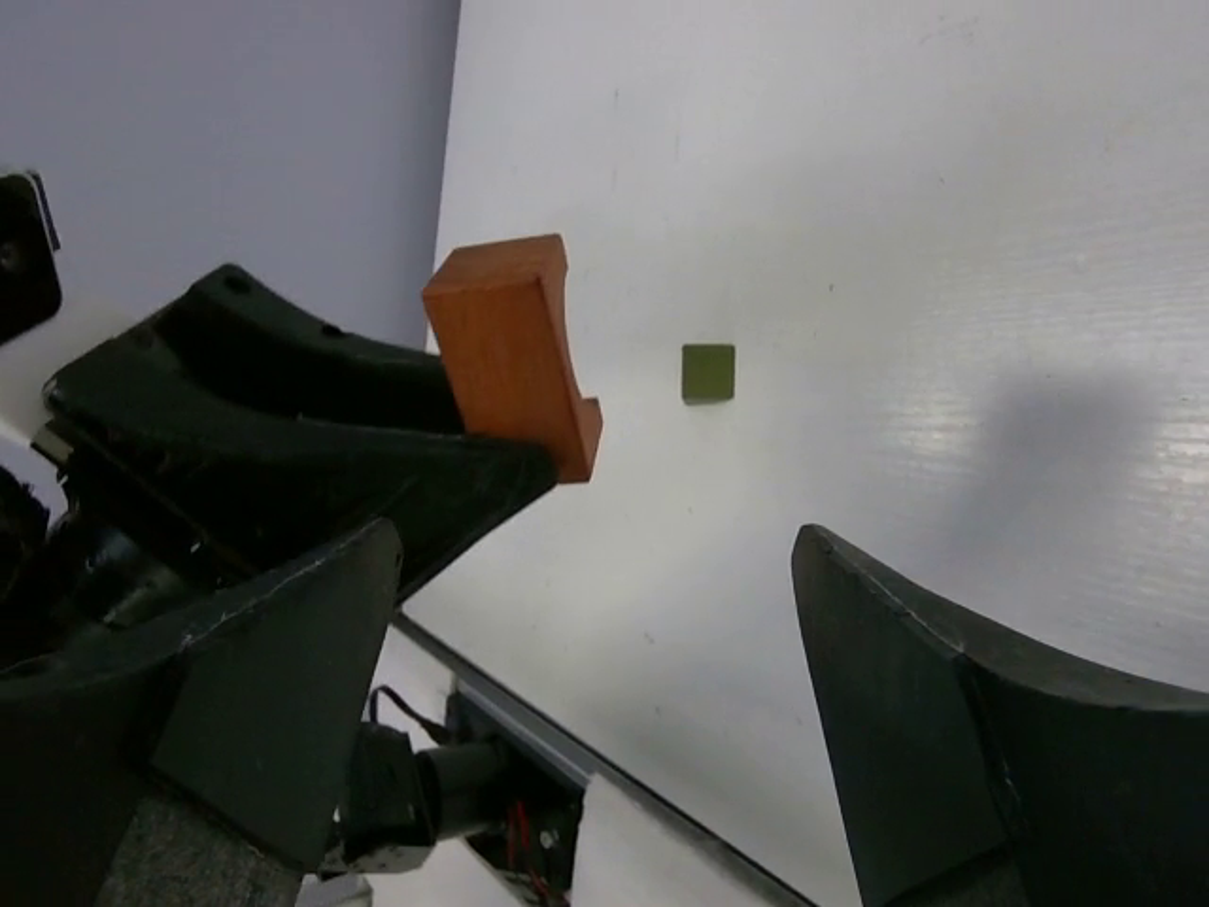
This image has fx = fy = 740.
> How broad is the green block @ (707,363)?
2.7 centimeters
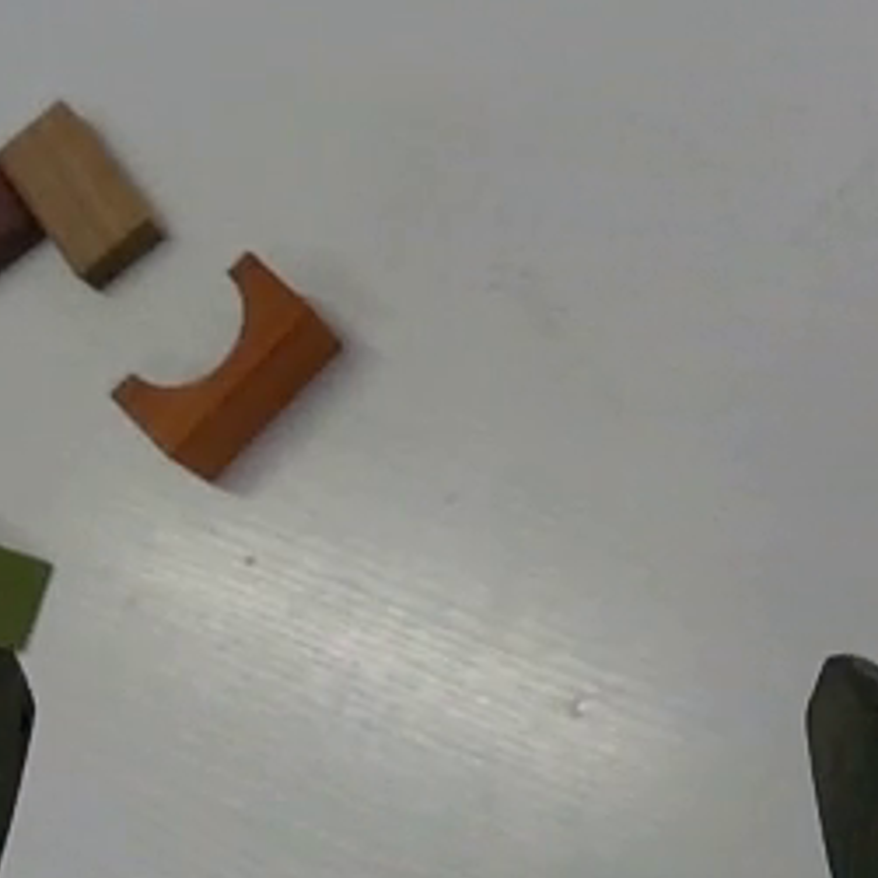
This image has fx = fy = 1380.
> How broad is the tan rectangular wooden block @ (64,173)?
3.2 centimeters
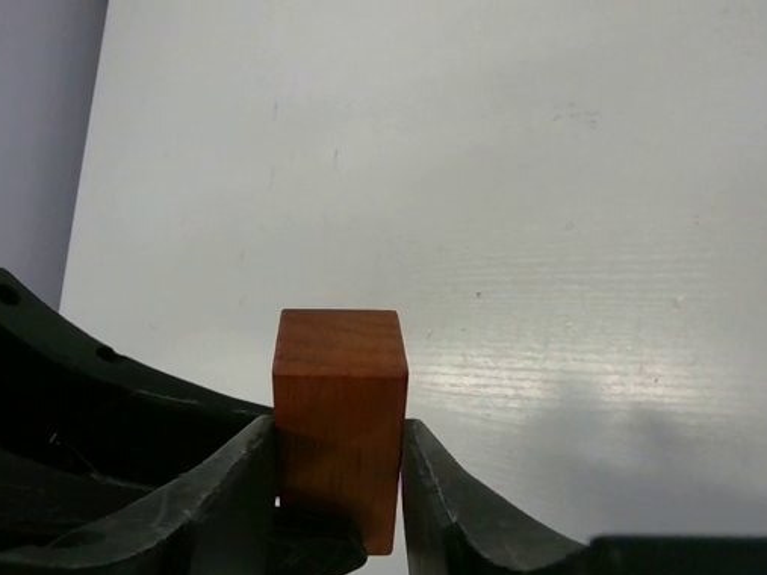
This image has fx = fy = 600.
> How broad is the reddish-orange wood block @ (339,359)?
2.8 centimeters
